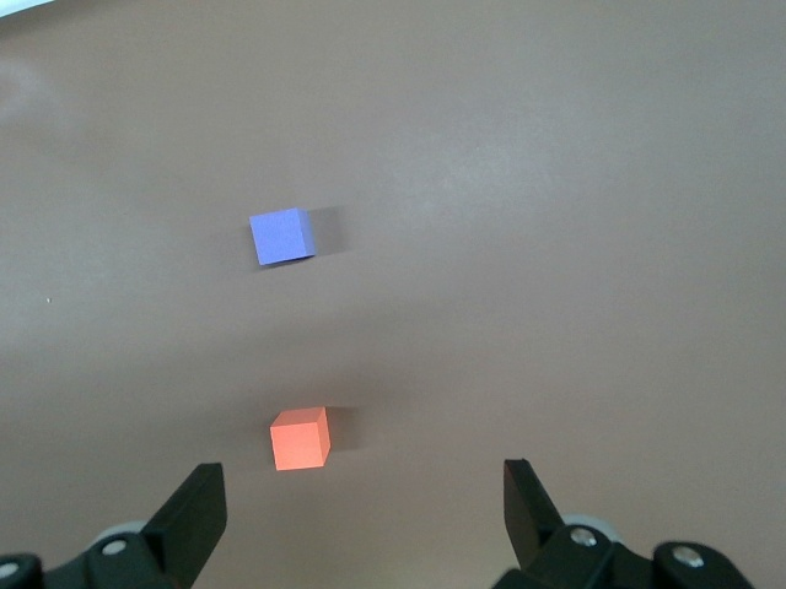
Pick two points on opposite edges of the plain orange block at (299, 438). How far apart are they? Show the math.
True span ~ 7.6 cm
Endpoints: (297, 410), (303, 468)
Span in the image = sqrt((303 - 297)**2 + (468 - 410)**2) = 58 px
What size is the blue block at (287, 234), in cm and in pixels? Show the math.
True span ~ 7.2 cm
Endpoints: (255, 241), (311, 230)
Span in the image = sqrt((311 - 255)**2 + (241 - 230)**2) = 57 px
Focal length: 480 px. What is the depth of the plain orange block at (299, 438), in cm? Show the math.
Depth = focal length * true span / span in the image = 480 * 7.6 / 58 = 62.9 cm
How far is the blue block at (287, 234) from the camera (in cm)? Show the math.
Depth = focal length * true span / span in the image = 480 * 7.2 / 57 = 60.6 cm
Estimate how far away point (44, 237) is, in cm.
64.4
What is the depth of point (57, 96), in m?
0.619
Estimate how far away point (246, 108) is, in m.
0.614
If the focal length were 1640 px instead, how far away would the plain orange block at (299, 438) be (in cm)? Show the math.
Depth = focal length * true span / span in the image = 1640 * 7.6 / 58 = 214.9 cm
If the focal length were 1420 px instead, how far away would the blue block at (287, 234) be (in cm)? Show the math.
Depth = focal length * true span / span in the image = 1420 * 7.2 / 57 = 179.4 cm
